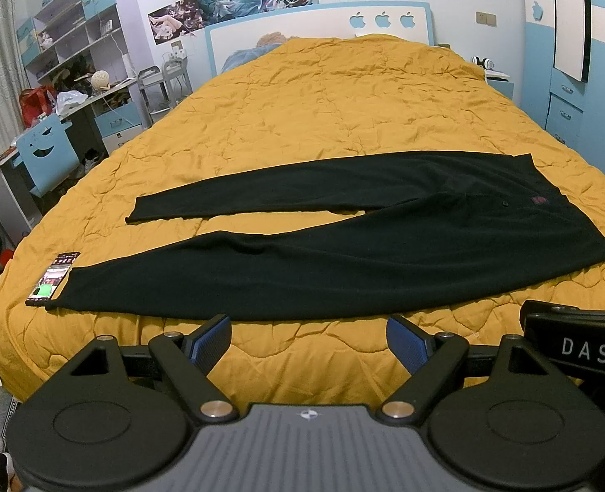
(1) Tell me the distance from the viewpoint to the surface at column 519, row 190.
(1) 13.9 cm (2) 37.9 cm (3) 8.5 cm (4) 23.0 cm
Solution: 2
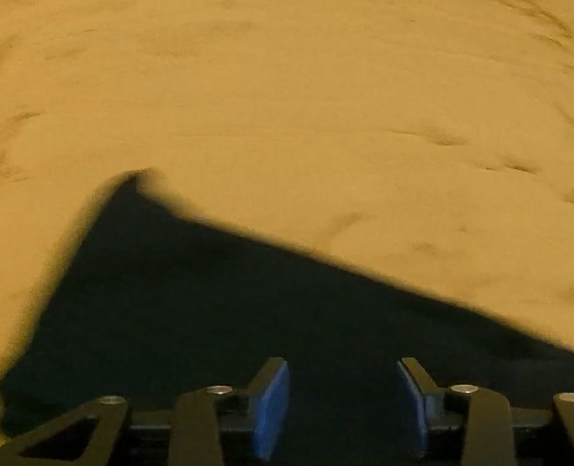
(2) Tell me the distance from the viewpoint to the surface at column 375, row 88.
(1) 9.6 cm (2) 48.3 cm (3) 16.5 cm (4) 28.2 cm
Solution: 2
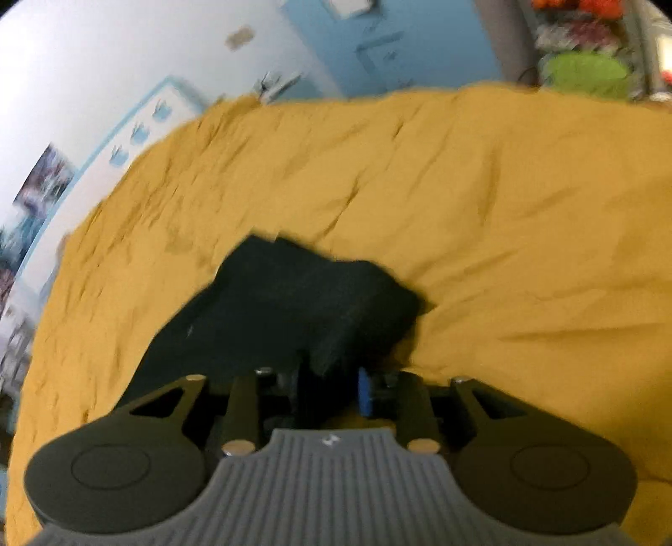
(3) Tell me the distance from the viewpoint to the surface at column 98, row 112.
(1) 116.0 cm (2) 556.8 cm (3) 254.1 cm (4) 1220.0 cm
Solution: 1
